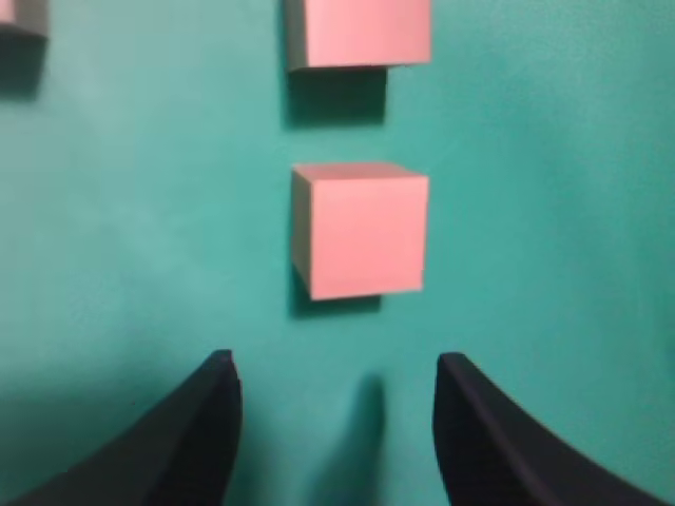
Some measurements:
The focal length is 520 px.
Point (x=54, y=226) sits 141 mm from the camera.
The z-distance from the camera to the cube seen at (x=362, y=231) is 132 mm.
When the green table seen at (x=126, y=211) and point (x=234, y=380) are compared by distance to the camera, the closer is point (x=234, y=380).
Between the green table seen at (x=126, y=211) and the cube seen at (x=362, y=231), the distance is 67 mm.
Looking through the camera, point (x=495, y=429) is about 84 mm away.
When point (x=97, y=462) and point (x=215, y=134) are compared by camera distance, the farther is point (x=215, y=134).
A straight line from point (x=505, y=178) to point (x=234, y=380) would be 110 mm long.
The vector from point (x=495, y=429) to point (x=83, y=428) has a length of 128 mm.
